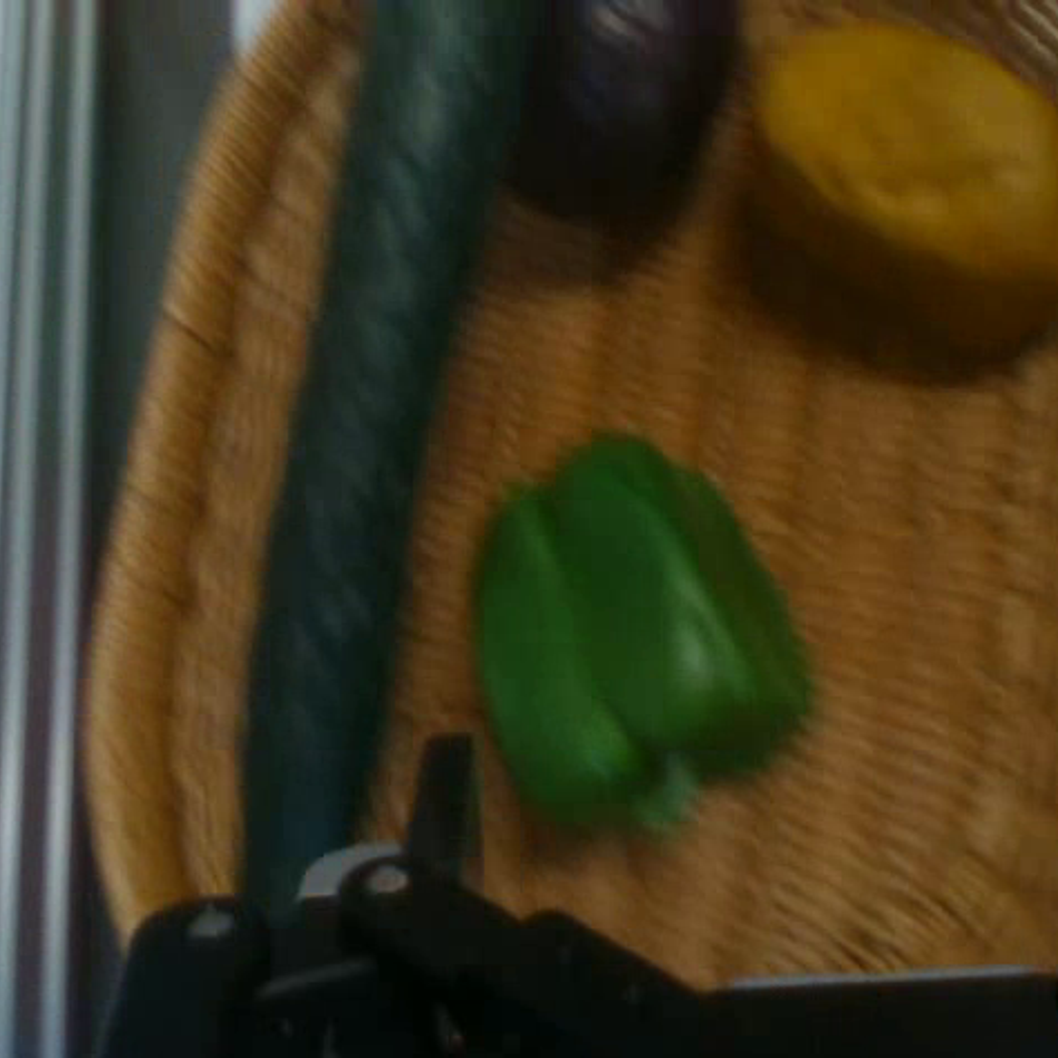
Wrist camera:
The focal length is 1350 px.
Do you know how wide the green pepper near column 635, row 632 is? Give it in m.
~0.08m

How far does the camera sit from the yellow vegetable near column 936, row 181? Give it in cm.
~30cm

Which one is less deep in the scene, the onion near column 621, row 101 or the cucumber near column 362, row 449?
the cucumber

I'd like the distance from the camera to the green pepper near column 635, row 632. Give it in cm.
~30cm

